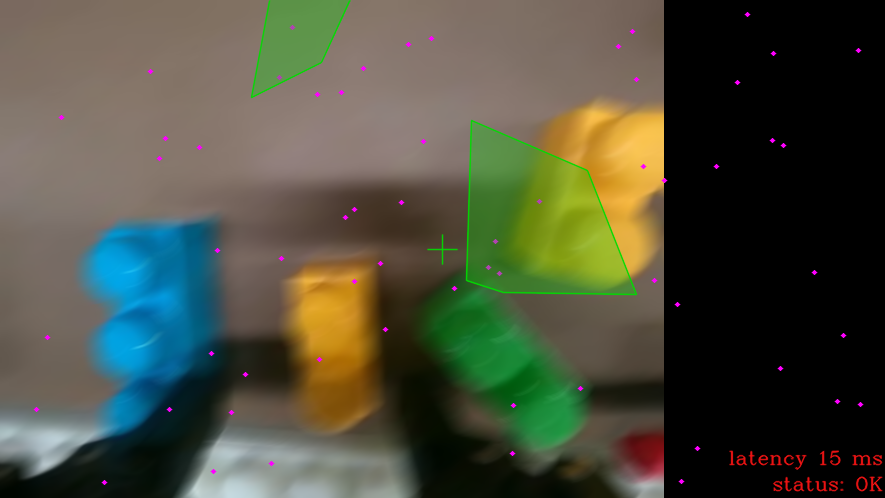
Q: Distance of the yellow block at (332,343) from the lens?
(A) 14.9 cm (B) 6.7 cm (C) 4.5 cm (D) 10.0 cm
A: (A)
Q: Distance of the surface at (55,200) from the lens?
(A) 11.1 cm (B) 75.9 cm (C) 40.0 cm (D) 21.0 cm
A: (D)
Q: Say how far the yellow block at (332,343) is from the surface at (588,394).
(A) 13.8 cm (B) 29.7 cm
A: (A)
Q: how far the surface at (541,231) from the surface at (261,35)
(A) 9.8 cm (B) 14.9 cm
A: (B)
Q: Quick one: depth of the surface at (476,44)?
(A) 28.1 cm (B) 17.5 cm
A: (B)
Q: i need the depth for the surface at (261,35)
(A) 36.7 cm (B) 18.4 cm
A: (B)
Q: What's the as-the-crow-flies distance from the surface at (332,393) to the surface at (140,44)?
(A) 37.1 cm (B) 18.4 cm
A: (B)
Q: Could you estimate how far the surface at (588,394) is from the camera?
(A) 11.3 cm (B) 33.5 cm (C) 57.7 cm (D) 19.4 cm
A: (D)
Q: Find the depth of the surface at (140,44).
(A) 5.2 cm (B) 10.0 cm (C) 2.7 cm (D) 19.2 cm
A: (D)
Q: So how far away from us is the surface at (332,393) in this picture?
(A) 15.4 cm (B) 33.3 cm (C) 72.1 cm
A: (A)
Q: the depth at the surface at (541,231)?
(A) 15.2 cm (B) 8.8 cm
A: (A)
